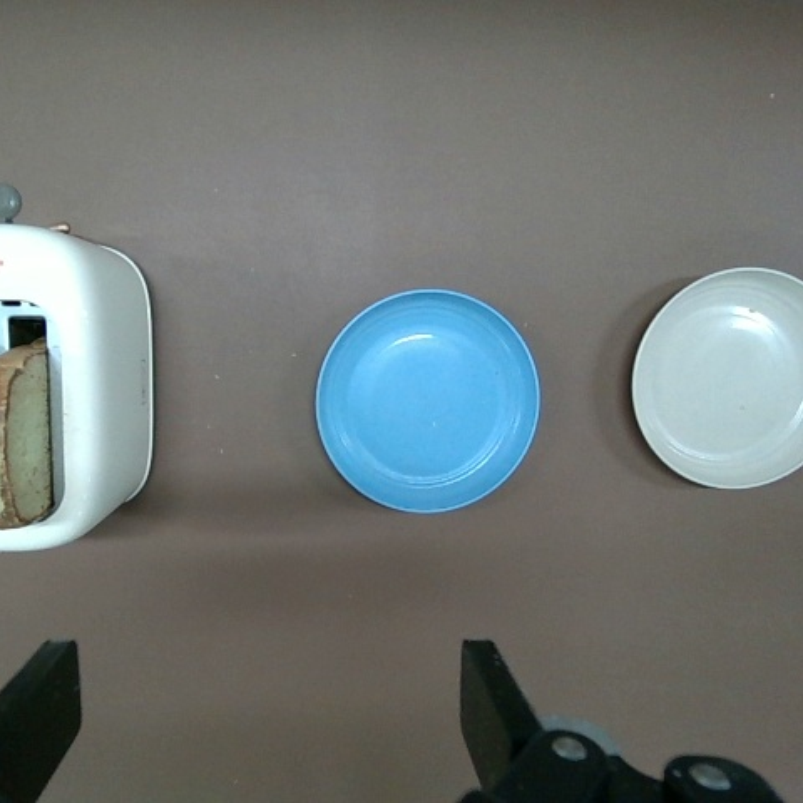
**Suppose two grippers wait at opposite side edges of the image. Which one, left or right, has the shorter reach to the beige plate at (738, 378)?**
right

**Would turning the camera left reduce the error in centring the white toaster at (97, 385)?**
yes

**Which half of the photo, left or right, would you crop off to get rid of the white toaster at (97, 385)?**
left

